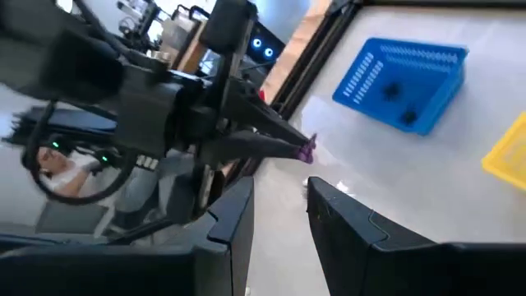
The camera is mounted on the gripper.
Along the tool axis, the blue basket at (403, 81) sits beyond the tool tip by 31.8 cm.
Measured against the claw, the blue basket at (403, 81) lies right.
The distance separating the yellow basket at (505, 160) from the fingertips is 25.4 cm.
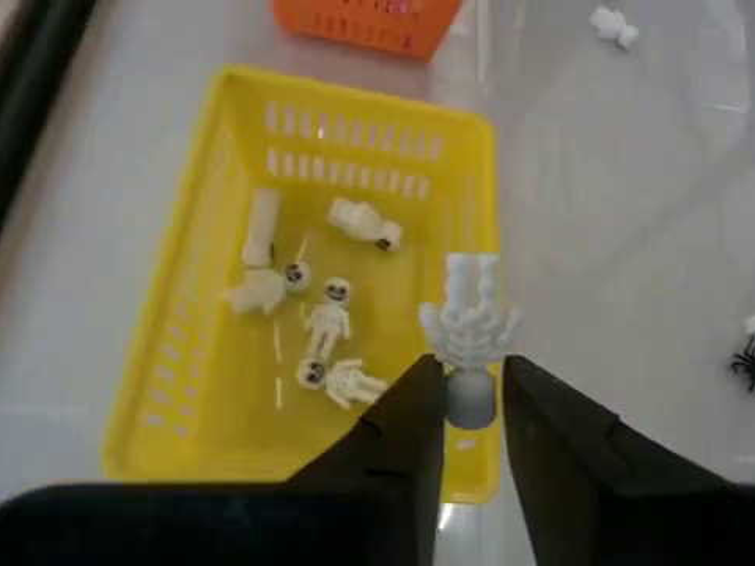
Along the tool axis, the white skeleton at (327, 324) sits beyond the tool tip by 9.5 cm.
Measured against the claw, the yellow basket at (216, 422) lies left.
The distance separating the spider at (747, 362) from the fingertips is 22.0 cm.
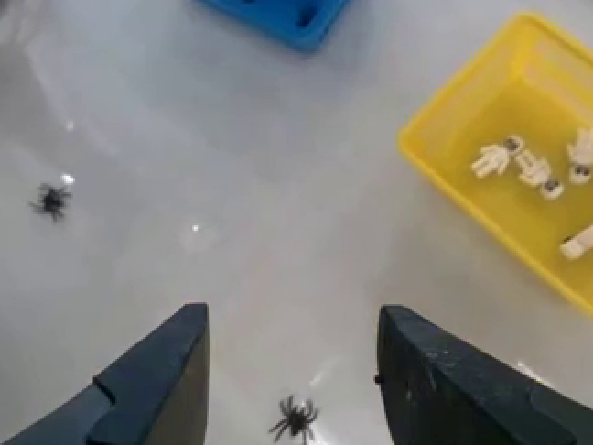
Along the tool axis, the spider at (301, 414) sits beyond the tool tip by 22.5 cm.
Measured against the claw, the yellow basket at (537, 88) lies right.
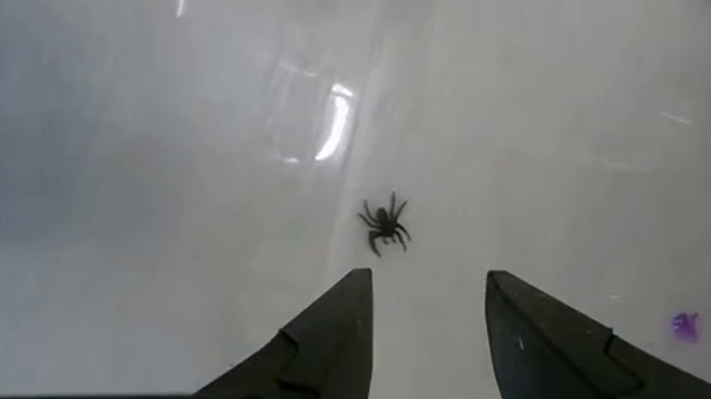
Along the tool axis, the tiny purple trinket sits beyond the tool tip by 20.4 cm.
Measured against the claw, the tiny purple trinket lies right.
